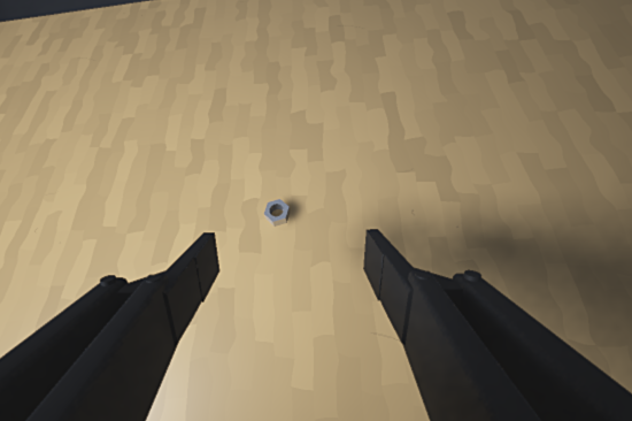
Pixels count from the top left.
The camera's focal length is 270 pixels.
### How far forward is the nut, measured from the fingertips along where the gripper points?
106 mm

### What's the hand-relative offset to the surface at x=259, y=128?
left 37 mm; up 56 mm; forward 177 mm

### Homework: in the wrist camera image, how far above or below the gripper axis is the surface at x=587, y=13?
up 171 mm

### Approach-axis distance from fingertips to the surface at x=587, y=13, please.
241 mm

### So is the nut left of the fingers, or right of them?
left

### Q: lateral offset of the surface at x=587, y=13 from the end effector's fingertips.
right 314 mm

